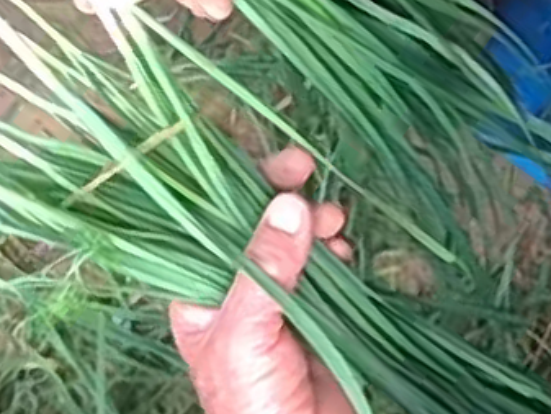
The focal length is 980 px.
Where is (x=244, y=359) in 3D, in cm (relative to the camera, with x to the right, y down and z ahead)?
(-1.2, 5.9, 38.3)

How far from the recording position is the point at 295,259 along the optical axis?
386 millimetres

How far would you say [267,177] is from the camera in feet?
1.357

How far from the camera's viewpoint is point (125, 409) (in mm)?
717

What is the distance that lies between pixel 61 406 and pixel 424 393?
379 millimetres

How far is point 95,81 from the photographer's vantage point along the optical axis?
39.1cm

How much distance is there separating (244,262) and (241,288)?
0.010m

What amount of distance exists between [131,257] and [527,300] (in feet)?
1.561

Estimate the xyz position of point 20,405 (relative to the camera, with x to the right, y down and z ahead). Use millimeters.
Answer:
(-190, 147, 736)

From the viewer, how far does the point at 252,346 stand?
38.3 cm

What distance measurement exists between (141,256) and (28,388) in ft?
1.307

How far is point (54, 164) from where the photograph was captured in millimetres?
392

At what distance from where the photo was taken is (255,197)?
1.322 feet

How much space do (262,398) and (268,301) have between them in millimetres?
38

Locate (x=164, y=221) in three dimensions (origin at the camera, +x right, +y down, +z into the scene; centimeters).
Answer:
(-4.5, 0.6, 39.7)

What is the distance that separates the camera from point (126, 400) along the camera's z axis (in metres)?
0.723

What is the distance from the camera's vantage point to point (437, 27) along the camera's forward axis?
416 millimetres
